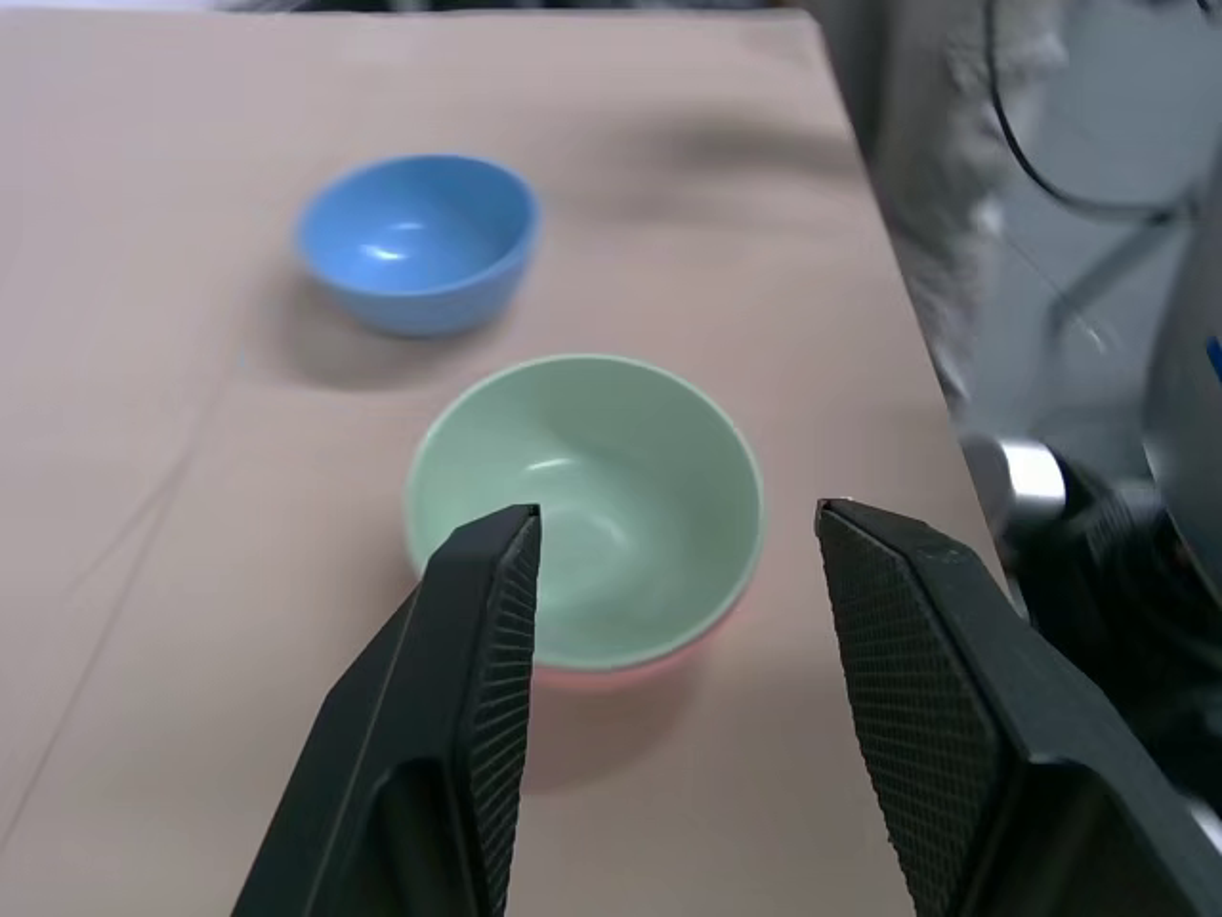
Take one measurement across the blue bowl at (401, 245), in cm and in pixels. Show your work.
Physical size ≈ 12.5 cm
Endpoints: (296, 245), (533, 245)
Apparent size = 533 − 296 = 237 px
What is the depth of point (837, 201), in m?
0.510
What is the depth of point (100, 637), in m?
0.311
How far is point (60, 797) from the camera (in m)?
0.273
